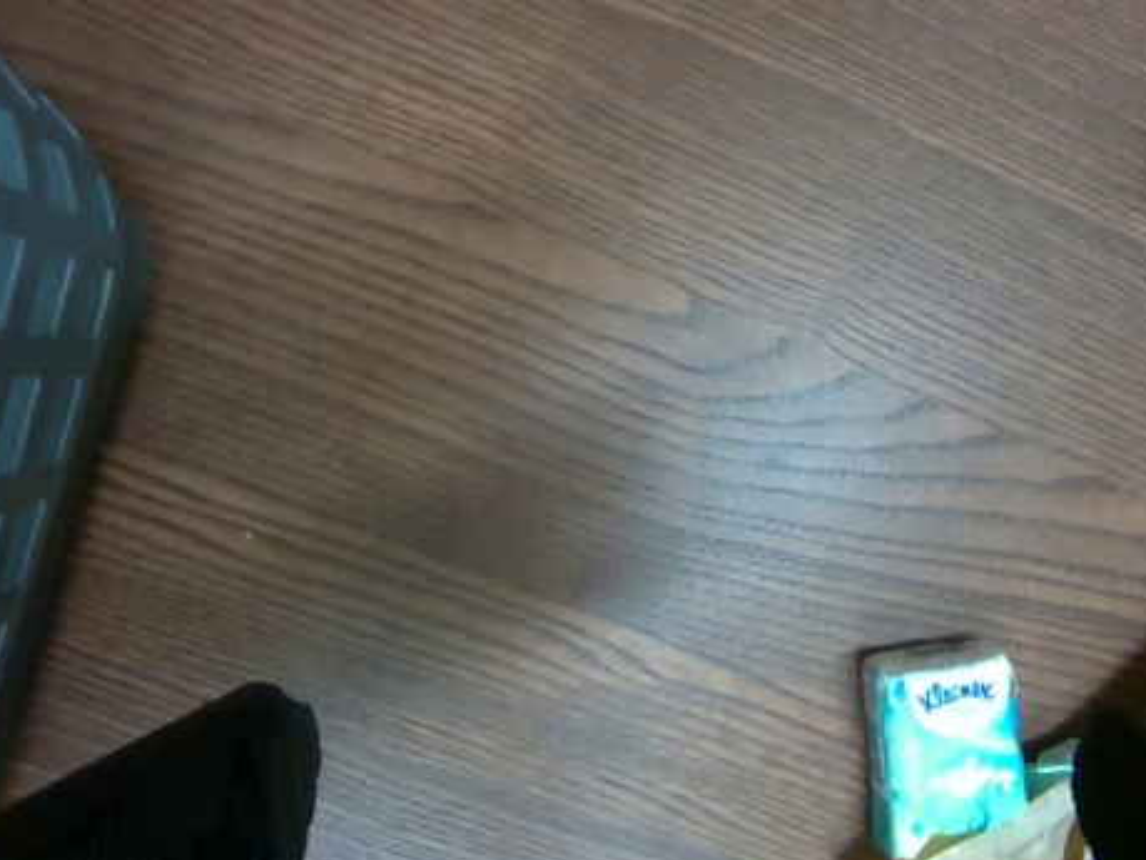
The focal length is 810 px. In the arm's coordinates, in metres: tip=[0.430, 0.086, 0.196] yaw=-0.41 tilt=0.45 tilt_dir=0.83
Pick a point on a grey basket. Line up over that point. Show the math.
Grey basket: at (18, 262)
Where the gripper would land: (599, 527)
Error right in the picture ≈ -0.137 m
Error up in the picture ≈ 0.074 m
Picture right, in the arm's axes = (cos(yaw), sin(yaw)) = (cos(-0.41), sin(-0.41)) = (0.917, -0.399)
Picture up, in the arm's axes = (-sin(yaw), cos(yaw)) = (0.399, 0.917)
Move = error right · picture right + error up · picture up = -0.137 · (0.917, -0.399) + 0.074 · (0.399, 0.917) = (-0.096, 0.123) m
Goal = tip + move = (0.430, 0.086) + (-0.096, 0.123) = (0.334, 0.209) m
Length of the move = √((-0.096)² + 0.123²) = 0.156 m
Lined up already (within 0.02 m)? 0.156 ≥ 0.02, so no
